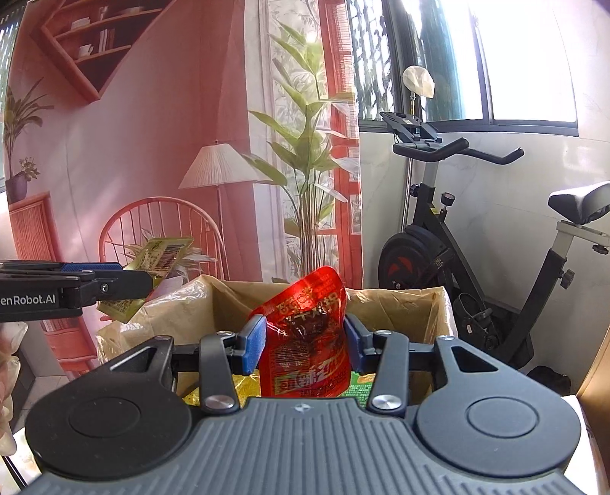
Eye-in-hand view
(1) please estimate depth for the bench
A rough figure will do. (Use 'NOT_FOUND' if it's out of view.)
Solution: NOT_FOUND
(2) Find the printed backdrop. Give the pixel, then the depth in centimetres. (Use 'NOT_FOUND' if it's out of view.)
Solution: x=152, y=152, 68 cm
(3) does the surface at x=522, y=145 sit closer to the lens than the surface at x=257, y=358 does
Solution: Nope
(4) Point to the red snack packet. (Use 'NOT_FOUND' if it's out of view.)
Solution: x=309, y=335
